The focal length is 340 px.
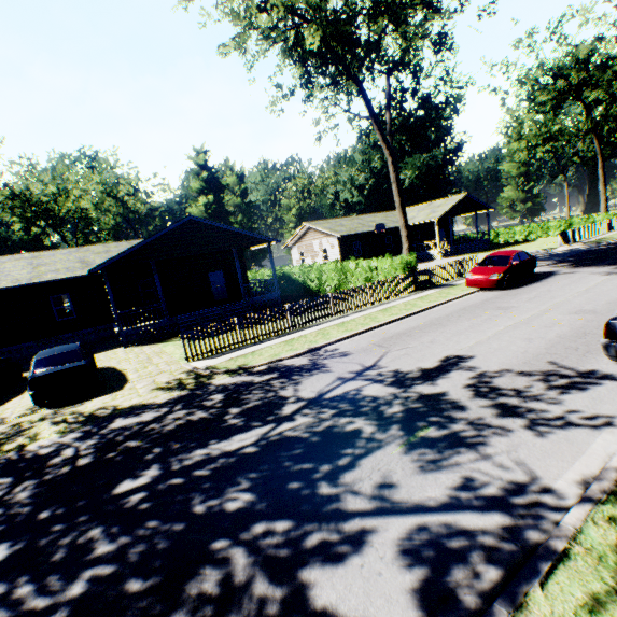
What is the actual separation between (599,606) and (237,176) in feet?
247

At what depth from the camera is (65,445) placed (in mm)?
8230

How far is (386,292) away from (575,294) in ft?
27.5

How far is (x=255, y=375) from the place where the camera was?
10.8 meters

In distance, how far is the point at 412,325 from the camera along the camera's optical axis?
1344 cm

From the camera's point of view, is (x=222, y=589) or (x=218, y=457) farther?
(x=218, y=457)

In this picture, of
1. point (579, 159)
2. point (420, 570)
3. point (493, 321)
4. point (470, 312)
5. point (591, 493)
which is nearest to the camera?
point (420, 570)

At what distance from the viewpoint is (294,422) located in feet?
24.1

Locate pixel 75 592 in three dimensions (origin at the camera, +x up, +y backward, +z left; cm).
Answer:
(-347, -411, 283)

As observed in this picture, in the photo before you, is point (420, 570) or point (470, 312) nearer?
point (420, 570)

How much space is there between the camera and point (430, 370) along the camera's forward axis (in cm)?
881

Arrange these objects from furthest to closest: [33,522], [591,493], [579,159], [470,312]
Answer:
[579,159] → [470,312] → [33,522] → [591,493]

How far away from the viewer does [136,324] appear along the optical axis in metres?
21.0

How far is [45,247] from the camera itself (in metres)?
79.0

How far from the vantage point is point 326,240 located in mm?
38826

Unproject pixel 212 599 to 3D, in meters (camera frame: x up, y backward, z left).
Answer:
(-3.22, -3.72, 1.06)

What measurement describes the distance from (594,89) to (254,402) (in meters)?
48.4

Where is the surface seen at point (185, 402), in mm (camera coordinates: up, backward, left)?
(-2634, -9593, 3434)

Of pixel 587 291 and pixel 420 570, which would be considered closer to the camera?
pixel 420 570

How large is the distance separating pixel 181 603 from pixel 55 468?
522 cm

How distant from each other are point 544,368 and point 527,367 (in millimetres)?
336

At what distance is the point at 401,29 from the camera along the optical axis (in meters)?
21.1

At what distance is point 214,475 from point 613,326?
825 cm
